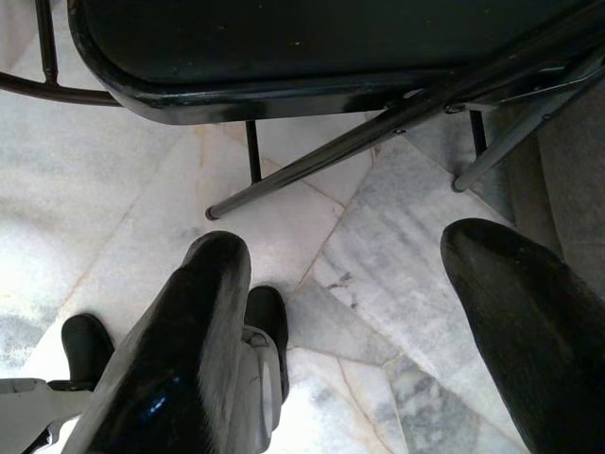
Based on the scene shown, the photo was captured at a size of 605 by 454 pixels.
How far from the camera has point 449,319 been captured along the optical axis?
0.626 meters

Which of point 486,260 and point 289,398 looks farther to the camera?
point 289,398

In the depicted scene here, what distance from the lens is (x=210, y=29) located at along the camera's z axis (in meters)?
0.234

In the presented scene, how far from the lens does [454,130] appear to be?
2.128 ft

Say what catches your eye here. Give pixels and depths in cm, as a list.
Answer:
- marble floor (142, 217): 63.2 cm

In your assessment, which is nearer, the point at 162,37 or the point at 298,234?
the point at 162,37

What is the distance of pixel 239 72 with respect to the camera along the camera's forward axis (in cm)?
23.3

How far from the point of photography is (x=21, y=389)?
1.221 feet

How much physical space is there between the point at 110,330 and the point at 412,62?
0.602 metres

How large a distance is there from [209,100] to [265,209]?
1.321 ft

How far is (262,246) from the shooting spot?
0.632 metres

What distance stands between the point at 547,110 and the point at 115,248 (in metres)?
0.613

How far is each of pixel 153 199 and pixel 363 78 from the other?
48.9cm

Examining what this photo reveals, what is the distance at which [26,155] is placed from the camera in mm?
641

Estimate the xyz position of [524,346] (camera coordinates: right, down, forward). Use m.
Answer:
(0.041, 0.023, 0.071)

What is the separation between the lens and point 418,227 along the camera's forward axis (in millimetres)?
636

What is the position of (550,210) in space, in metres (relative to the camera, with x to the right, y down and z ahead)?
(0.307, -0.015, 0.473)

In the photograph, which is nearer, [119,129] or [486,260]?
[486,260]
